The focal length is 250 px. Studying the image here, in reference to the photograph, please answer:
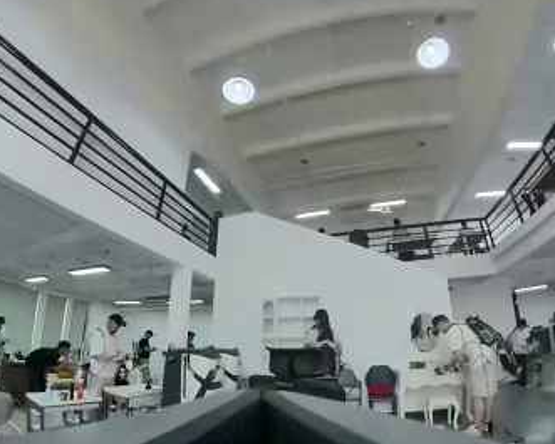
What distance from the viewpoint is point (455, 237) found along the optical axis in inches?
223.06

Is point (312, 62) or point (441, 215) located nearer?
point (312, 62)

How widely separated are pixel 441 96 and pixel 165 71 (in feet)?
20.449

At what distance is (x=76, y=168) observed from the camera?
2363mm

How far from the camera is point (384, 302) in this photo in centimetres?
377.3

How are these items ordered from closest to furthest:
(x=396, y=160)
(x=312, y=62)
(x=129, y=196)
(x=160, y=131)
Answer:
(x=129, y=196), (x=160, y=131), (x=312, y=62), (x=396, y=160)

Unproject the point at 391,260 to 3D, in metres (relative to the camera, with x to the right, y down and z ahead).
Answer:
(1.947, 0.616, 4.074)

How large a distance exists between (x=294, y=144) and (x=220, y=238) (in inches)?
135.71

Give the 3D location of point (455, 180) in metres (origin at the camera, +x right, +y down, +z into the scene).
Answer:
(5.074, -1.327, 6.522)

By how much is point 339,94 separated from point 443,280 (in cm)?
463.6

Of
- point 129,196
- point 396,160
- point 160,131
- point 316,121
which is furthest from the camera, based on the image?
point 396,160

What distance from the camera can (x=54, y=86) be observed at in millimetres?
2274

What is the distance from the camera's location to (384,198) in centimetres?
890.3

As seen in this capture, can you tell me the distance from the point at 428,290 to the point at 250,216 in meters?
3.601

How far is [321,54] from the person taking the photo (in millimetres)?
4918

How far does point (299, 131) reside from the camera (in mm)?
6796

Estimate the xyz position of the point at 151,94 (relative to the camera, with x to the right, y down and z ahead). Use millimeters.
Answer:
(-2243, -2403, 4155)

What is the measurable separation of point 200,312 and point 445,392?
6.730 m

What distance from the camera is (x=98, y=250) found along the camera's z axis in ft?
12.956

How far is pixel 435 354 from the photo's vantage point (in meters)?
3.136

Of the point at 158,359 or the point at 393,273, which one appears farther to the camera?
the point at 158,359

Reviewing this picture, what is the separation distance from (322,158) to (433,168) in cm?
366.5

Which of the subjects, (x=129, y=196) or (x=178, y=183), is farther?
(x=178, y=183)
